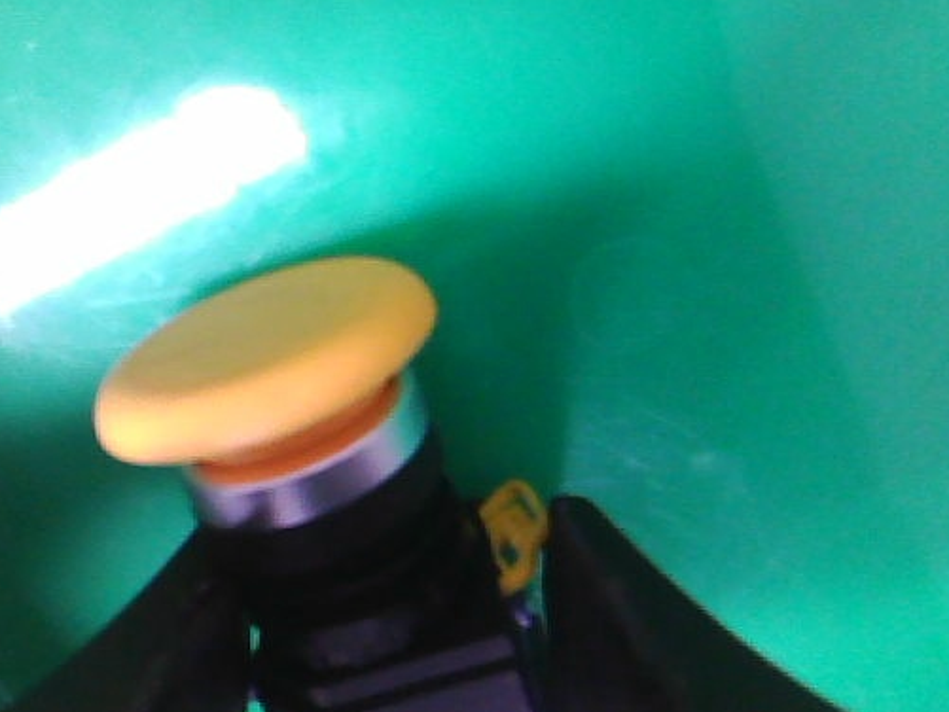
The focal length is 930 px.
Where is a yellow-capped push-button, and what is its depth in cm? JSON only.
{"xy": [286, 355], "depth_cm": 9.8}
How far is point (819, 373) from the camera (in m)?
0.128
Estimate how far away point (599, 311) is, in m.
0.125
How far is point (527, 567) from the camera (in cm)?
11.4
